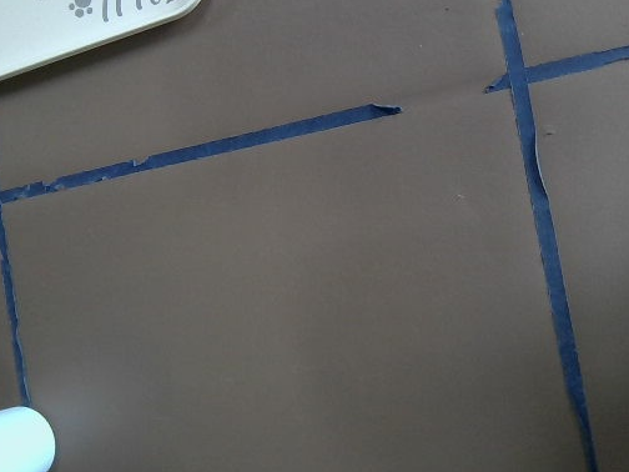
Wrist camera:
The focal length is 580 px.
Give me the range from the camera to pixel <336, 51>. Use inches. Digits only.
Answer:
14.9
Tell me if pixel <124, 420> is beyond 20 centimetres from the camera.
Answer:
yes
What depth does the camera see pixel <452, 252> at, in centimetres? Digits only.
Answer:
36.4
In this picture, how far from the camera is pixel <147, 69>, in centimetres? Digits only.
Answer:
41.5
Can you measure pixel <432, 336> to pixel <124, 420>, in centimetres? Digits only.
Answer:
23.6
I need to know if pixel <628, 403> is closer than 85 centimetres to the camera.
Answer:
yes
